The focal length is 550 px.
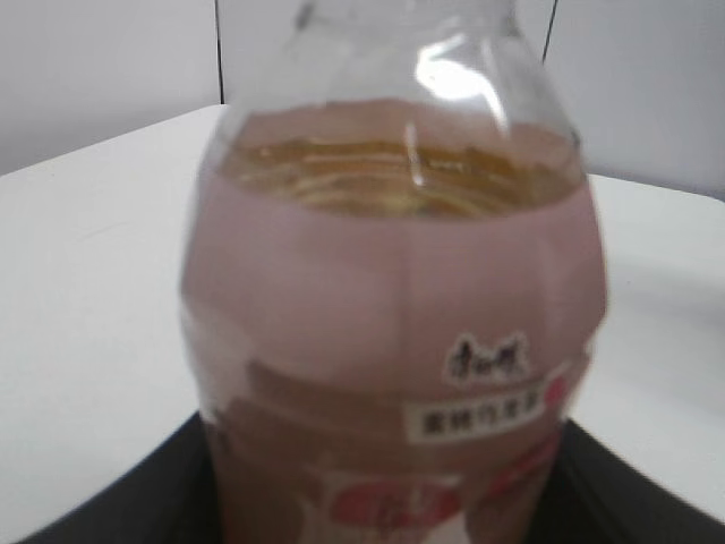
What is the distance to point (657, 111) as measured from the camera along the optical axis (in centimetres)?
45.9

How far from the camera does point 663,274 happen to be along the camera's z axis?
37.1cm

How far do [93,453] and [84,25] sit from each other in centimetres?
41.4

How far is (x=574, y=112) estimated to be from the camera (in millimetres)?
493

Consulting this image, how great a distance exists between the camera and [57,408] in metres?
0.25

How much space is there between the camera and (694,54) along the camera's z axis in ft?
1.42

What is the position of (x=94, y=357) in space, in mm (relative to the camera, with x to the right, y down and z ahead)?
(-135, 50, 279)

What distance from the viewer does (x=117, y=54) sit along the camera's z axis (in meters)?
0.53

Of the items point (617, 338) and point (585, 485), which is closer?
point (585, 485)

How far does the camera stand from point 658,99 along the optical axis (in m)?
0.46

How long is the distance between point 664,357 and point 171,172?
0.39 m

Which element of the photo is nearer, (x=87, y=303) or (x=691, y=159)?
(x=87, y=303)

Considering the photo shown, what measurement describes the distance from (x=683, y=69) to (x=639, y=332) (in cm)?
24.4

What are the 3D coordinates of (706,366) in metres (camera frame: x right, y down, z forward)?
(0.179, 0.058, 0.295)

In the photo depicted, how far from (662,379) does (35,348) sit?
0.32 metres

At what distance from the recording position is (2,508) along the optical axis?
0.694ft

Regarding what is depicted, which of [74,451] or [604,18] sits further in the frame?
[604,18]

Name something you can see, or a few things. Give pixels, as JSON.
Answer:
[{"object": "bottle", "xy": [391, 329]}]
